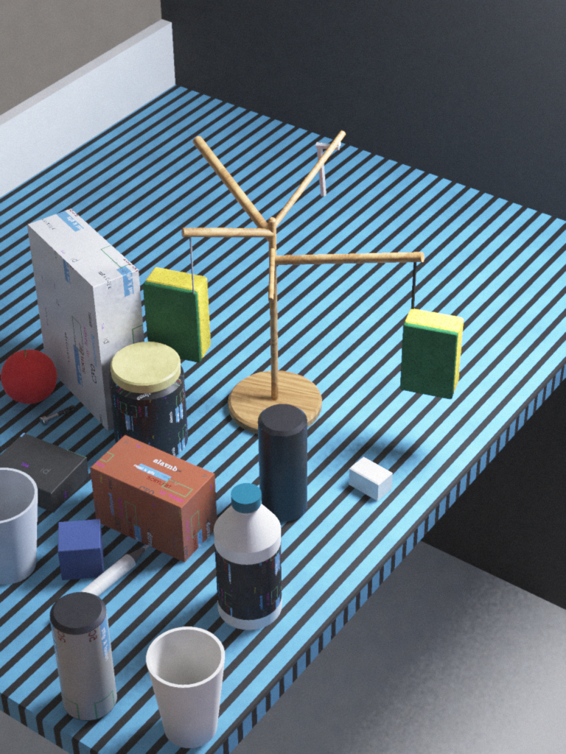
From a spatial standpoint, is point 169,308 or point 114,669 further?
point 169,308

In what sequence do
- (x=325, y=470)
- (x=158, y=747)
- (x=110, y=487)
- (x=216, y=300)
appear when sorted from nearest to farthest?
(x=158, y=747) < (x=110, y=487) < (x=325, y=470) < (x=216, y=300)

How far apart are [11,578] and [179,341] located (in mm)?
336

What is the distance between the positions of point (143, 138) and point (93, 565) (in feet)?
3.019

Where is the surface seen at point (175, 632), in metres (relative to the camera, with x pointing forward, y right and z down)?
(1.468, -0.101, 0.242)

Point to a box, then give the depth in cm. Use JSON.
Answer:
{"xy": [154, 498], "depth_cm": 164.2}

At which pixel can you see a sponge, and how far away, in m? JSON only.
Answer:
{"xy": [177, 312], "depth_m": 1.760}

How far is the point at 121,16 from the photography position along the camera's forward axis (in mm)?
4359

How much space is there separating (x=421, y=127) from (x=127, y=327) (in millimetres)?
680

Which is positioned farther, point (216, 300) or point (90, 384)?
point (216, 300)

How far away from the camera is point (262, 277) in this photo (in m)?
2.088

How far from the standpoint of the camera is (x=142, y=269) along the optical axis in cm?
210.4

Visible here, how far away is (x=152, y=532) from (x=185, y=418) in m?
0.169

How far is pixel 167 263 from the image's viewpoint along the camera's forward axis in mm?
2116

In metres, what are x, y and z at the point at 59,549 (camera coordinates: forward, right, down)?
(1.633, -0.236, 0.182)

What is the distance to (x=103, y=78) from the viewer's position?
2.345 m

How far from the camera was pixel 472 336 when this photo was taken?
1982mm

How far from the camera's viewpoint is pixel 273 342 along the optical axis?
5.940ft

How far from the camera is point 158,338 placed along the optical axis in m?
1.795
